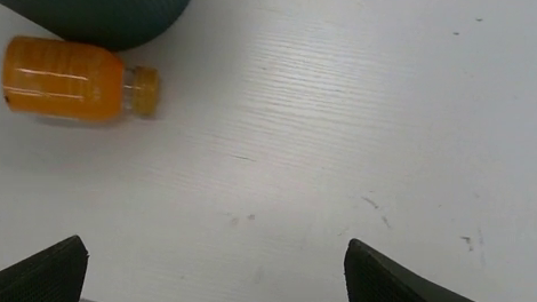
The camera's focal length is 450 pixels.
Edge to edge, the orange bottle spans 5.7 cm.
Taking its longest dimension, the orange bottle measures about 11.7 cm.
